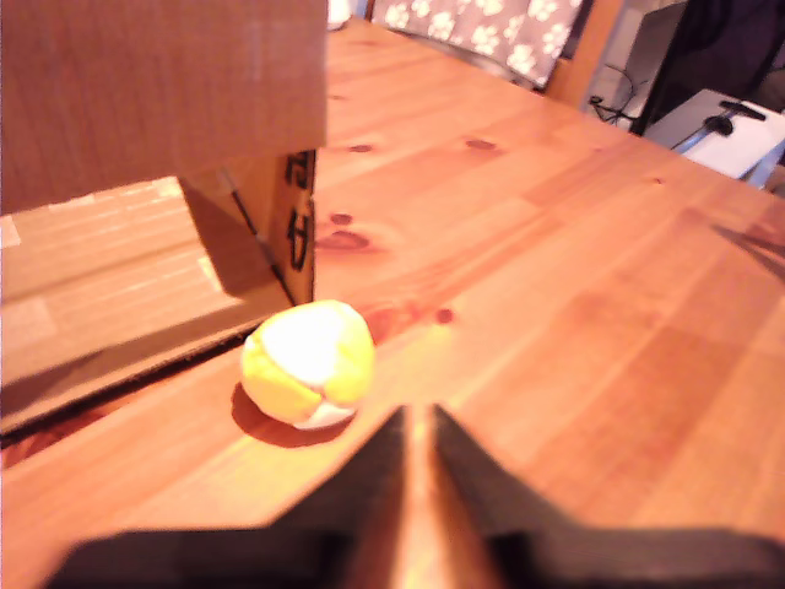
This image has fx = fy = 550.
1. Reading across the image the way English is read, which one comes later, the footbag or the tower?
the footbag
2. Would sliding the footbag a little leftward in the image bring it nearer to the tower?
yes
